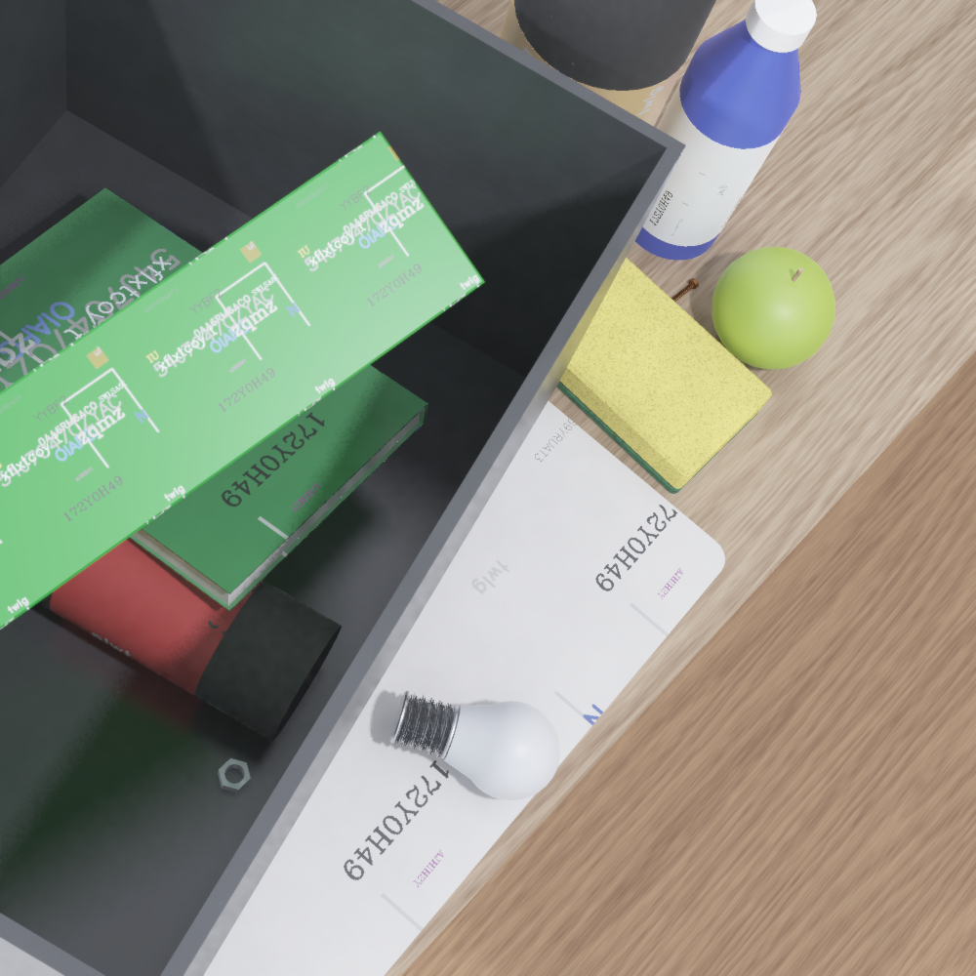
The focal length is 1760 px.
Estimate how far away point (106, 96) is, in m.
0.889
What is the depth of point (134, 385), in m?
0.569
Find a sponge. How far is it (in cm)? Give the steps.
Position in the image: (660, 382)
Edge pixels: (604, 431), (700, 326)
Apparent size = √((700 - 604)² + (431 - 326)²) = 142 px
Actual size ≈ 7.6 cm
Depth = focal length · actual size / apparent size = 1760 · 7.6 / 142 = 94.2 cm
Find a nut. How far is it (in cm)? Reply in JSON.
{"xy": [236, 765], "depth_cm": 79.4}
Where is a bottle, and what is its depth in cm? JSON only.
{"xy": [727, 124], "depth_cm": 85.6}
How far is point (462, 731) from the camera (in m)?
0.792
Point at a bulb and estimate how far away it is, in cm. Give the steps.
Position in the image: (484, 742)
Edge pixels: (397, 712), (557, 766)
Apparent size = √((557 - 397)² + (766 - 712)²) = 169 px
Actual size ≈ 7.6 cm
Depth = focal length · actual size / apparent size = 1760 · 7.6 / 169 = 79.1 cm
